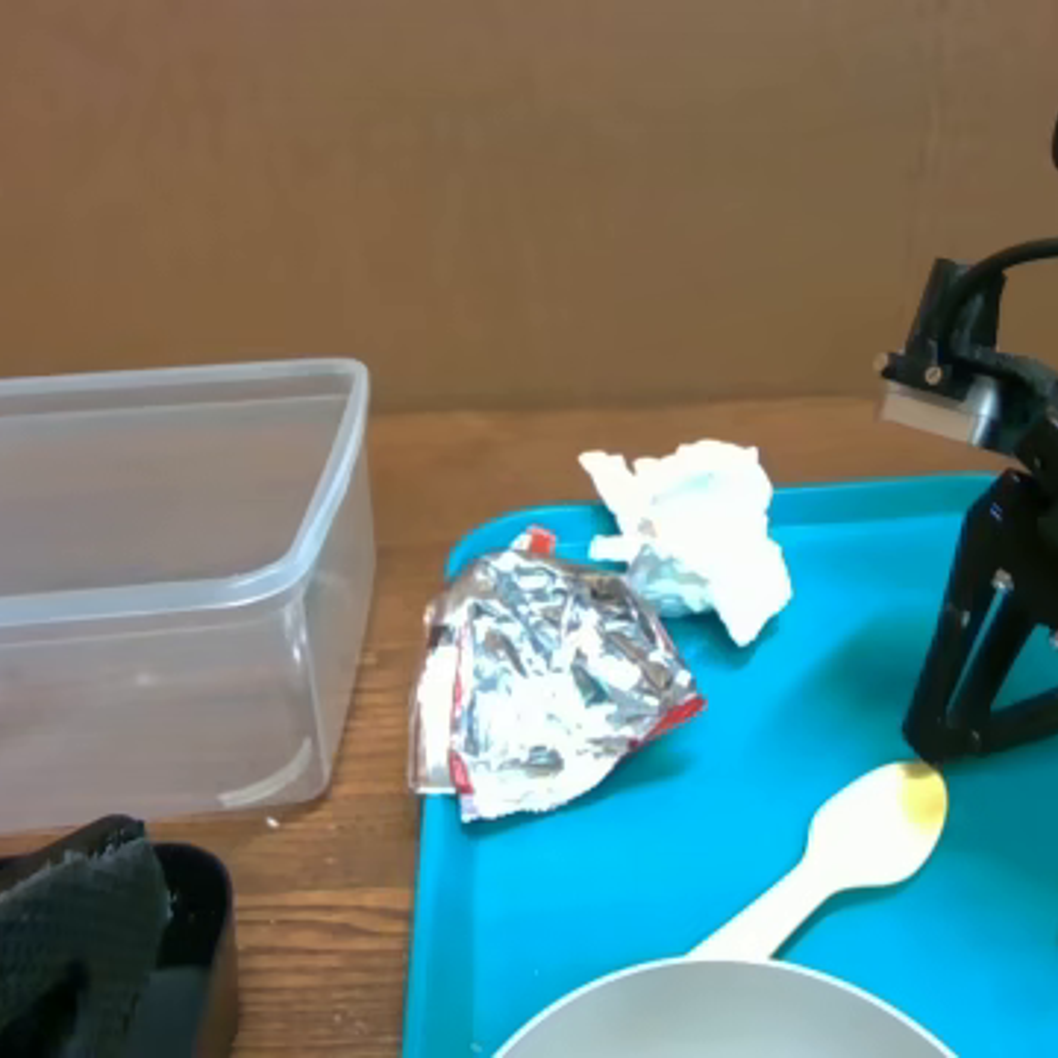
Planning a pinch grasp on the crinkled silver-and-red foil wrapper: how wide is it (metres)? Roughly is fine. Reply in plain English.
0.09 m
